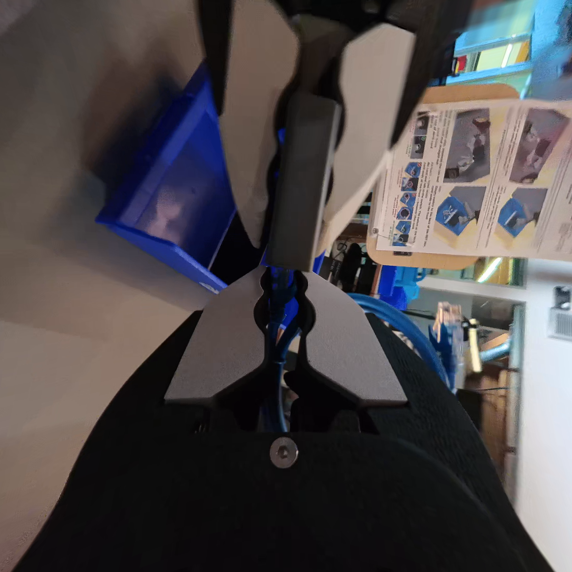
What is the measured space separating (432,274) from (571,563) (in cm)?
331.2

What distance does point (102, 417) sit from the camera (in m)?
0.06

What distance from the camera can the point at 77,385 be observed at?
21.8cm

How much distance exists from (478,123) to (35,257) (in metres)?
0.67

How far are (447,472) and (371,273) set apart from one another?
6.567ft

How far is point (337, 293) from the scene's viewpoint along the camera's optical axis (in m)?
0.10

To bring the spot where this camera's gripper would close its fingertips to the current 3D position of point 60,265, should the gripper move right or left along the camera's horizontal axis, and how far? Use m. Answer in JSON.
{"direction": "left", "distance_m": 0.180}

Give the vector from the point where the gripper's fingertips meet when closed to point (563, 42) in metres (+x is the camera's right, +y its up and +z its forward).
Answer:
(4.680, 4.108, 3.906)

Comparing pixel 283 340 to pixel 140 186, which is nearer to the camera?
pixel 283 340

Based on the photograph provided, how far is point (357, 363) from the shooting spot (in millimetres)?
74

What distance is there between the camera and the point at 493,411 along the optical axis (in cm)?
318.1

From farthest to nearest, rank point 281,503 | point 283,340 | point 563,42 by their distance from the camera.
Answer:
1. point 563,42
2. point 283,340
3. point 281,503

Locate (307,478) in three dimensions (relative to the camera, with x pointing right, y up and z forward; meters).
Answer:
(0.004, -0.037, 0.046)

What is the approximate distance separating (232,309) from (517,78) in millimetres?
7366

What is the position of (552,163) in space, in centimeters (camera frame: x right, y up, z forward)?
(50.1, 23.0, 45.0)

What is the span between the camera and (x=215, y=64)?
0.09 meters

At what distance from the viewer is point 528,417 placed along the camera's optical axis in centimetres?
283.4

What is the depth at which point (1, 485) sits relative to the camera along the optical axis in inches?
7.25

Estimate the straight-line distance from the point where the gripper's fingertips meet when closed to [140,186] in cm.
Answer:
13.9

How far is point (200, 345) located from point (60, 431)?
0.794 feet

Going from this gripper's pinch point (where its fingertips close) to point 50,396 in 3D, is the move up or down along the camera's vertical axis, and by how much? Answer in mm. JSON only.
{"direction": "down", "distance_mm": 101}

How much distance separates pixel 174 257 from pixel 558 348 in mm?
4465

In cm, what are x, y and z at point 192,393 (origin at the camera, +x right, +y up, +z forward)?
(-2.6, -2.9, 6.5)

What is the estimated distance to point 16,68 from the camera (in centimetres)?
15.6

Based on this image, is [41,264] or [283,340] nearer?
[283,340]

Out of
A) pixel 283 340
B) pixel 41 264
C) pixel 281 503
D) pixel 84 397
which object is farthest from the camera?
pixel 84 397

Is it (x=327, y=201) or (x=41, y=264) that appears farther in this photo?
(x=41, y=264)
